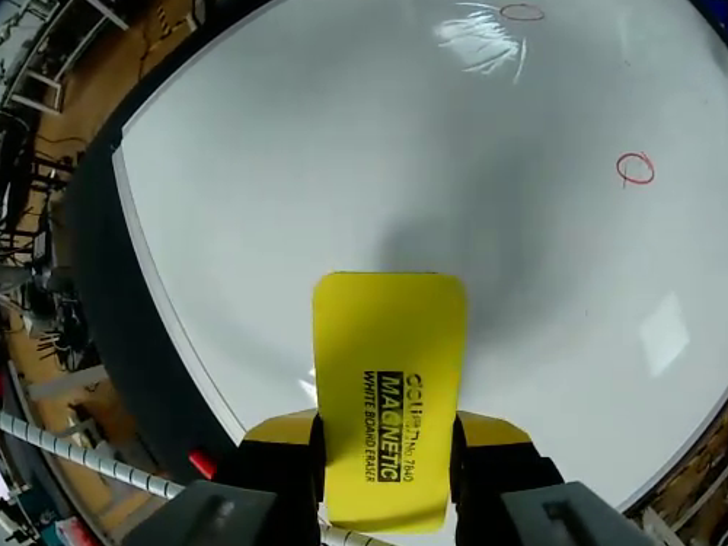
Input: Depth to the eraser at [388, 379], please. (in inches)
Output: 3.5
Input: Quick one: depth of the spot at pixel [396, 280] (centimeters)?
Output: 8.8
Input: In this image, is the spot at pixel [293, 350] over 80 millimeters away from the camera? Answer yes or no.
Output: yes
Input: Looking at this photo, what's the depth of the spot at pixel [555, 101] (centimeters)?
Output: 16.1
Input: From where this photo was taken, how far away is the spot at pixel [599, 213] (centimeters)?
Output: 15.6
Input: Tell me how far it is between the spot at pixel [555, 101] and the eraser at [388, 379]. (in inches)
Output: 8.4
